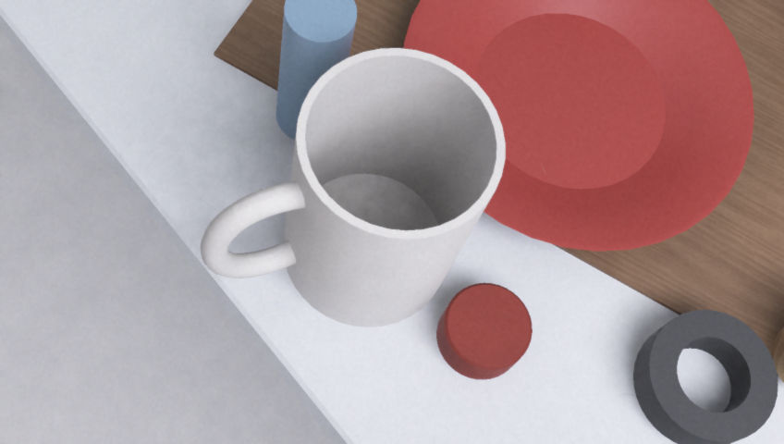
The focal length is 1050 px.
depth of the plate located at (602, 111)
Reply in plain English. The distance between the lens and the plate located at (602, 111) is 49.2 centimetres.
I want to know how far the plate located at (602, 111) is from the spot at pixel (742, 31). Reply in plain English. As the crow flies, the plate located at (602, 111) to the spot at pixel (742, 31) is 9.4 centimetres.
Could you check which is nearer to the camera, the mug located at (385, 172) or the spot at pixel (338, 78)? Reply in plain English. Measured from the camera, the closer of the mug located at (385, 172) and the spot at pixel (338, 78) is the spot at pixel (338, 78).
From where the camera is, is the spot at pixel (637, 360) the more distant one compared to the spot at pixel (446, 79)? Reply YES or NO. YES.
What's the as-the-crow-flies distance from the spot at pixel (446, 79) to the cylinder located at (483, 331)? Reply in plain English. The vector from the spot at pixel (446, 79) to the cylinder located at (483, 331) has a length of 11.1 centimetres.
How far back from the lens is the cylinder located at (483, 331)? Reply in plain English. The distance from the camera to the cylinder located at (483, 331) is 43.0 centimetres.
